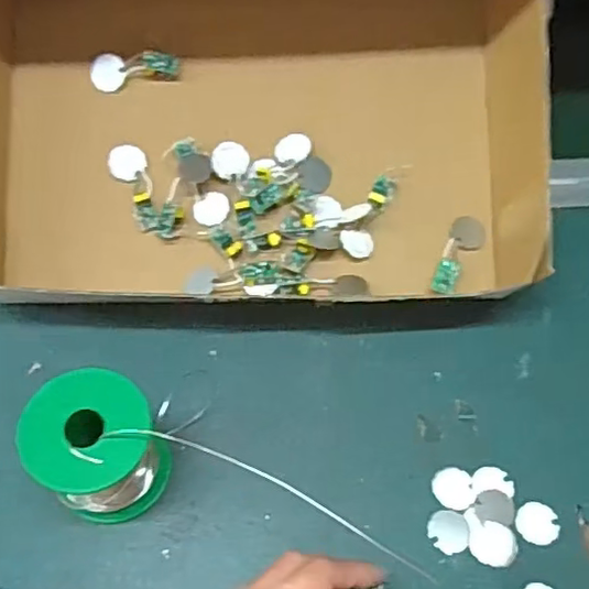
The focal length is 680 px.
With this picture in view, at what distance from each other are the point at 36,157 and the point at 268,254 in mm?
181

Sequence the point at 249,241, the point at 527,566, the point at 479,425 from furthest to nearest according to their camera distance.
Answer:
the point at 249,241
the point at 479,425
the point at 527,566

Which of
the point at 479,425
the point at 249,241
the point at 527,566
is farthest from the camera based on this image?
the point at 249,241

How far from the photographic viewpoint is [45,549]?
1.234 feet

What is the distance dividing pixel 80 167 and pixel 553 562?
407mm

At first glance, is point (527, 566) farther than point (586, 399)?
No

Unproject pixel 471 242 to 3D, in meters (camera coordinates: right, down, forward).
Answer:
(0.124, -0.034, 0.487)

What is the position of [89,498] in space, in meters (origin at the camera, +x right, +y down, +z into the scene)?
(-0.123, 0.122, 0.388)

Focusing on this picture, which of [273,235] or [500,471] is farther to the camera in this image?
[273,235]

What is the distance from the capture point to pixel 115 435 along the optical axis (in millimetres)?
347

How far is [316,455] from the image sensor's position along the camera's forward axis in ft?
1.345

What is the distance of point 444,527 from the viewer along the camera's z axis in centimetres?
38.9

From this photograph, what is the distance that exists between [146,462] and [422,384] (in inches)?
7.16

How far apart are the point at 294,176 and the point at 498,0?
0.637 ft

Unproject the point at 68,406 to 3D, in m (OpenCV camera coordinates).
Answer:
(-0.120, 0.061, 0.352)

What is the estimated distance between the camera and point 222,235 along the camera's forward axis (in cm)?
47.2

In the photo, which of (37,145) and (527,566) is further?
(37,145)

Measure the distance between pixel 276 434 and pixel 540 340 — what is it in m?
0.191

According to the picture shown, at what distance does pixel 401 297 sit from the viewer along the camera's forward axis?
469mm

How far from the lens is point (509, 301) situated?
0.473 m

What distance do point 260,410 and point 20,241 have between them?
210 mm

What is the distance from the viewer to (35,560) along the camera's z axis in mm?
373

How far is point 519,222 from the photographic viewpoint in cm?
45.5
